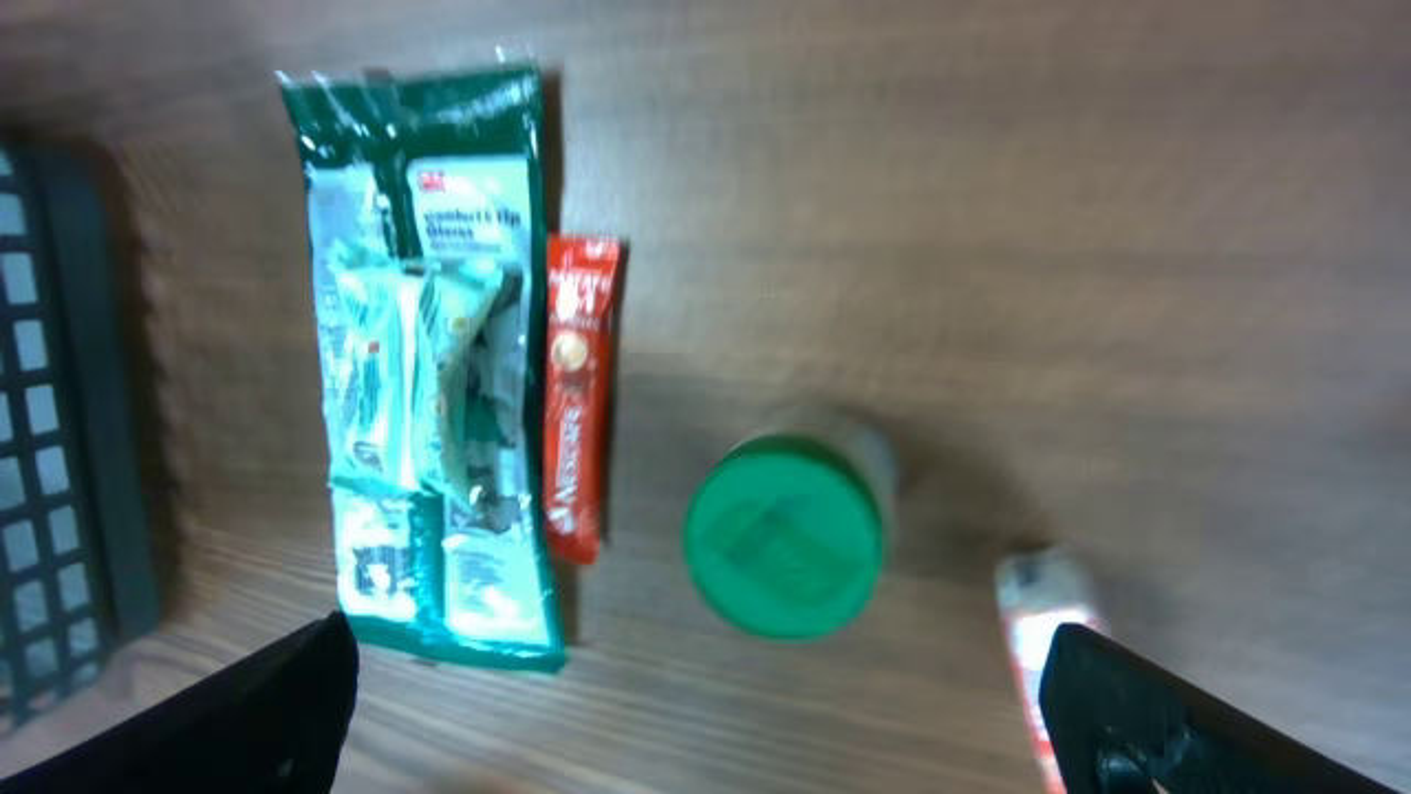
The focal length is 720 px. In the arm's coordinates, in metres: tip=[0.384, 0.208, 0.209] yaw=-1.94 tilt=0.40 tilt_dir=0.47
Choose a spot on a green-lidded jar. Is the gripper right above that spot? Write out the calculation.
Green-lidded jar: at (790, 510)
Spot straight below the gripper: (856, 398)
Gap right in the picture ≈ -0.012 m
Gap up in the picture ≈ -0.023 m
Picture right, in the arm's axes = (cos(yaw), sin(yaw)) = (cos(-1.94), sin(-1.94)) = (-0.361, -0.933)
Picture up, in the arm's axes = (-sin(yaw), cos(yaw)) = (0.933, -0.361)
Move = gap right × picture right + gap up × picture up = -0.012 × (-0.361, -0.933) + (-0.023) × (0.933, -0.361) = (-0.017, 0.019) m
Target = tip + move = (0.384, 0.208) + (-0.017, 0.019) = (0.367, 0.227) m
Distance to move = √((-0.017)² + 0.019²) = 0.025 m
Lined up (within 0.02 m)? 0.025 ≥ 0.02, so no
